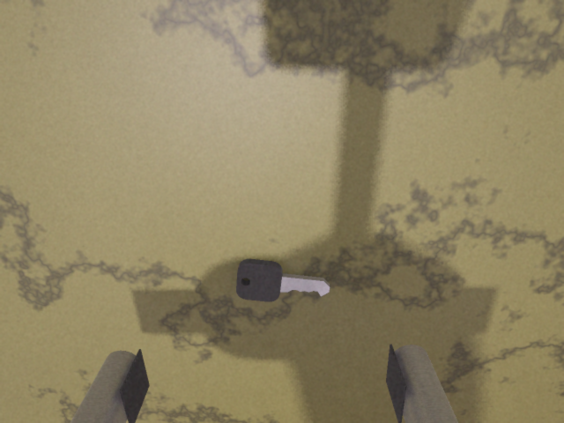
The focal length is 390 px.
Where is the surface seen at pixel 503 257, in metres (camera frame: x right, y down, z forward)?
(0.089, 0.019, 0.155)

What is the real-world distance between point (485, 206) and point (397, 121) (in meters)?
0.049

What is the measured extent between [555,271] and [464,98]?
0.086m

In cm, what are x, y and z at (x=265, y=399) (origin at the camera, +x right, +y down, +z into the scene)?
(-0.8, 9.6, 19.6)

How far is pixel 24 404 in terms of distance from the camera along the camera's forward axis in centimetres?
20.3

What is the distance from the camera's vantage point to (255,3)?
11.9cm

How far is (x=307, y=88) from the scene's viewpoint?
12.9cm

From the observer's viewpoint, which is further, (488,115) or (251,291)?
(251,291)

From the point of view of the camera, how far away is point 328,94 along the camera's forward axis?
0.426ft

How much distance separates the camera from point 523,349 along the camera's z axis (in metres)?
0.176

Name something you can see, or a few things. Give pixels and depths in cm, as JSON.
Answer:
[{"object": "key", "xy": [272, 281], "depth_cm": 16.0}]

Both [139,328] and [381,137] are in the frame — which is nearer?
[381,137]

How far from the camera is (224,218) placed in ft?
0.497

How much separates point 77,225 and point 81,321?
5.1cm

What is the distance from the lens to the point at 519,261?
0.156 meters

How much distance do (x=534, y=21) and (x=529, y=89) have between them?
20mm

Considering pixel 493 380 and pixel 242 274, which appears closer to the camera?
pixel 242 274

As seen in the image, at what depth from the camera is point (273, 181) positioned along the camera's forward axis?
0.144 metres
